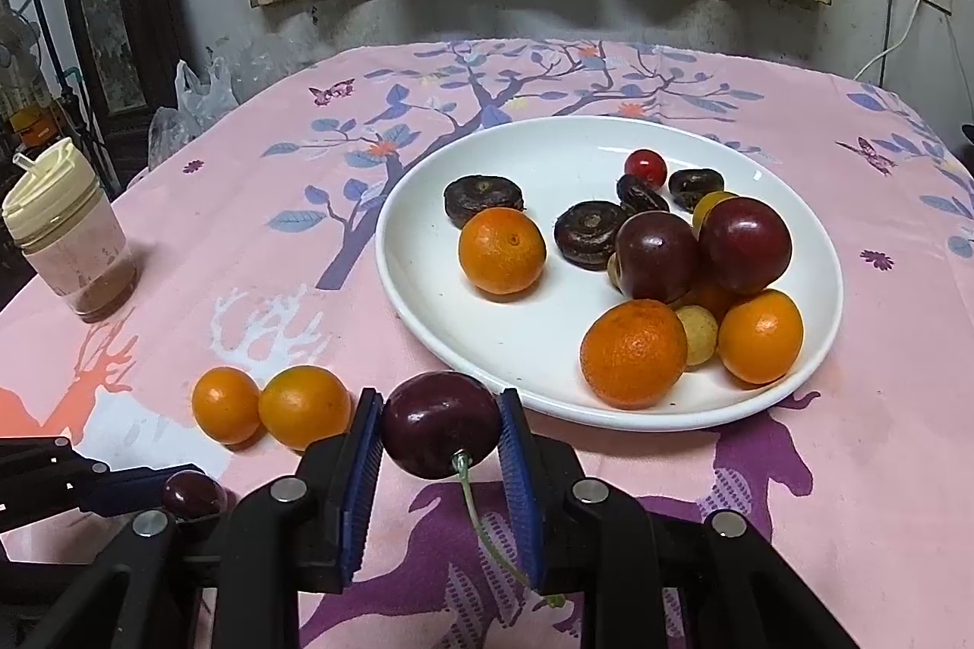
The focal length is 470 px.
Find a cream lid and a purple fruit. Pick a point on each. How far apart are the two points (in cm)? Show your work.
Cream lid: pixel (52, 184), depth ≈ 21.8 cm
Purple fruit: pixel (439, 413), depth ≈ 11.1 cm
Difference in the image plane ≈ 26.8 cm
Depth difference = 21.8 − 11.1 = 10.7 cm
Total distance = √(difference in the image plane² + depth difference²) = √(26.8² + 10.7²) = 28.9 cm
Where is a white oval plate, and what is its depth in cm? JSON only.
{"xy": [524, 344], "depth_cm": 20.7}
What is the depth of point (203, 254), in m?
0.310
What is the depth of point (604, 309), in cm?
21.7
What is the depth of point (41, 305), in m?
0.302
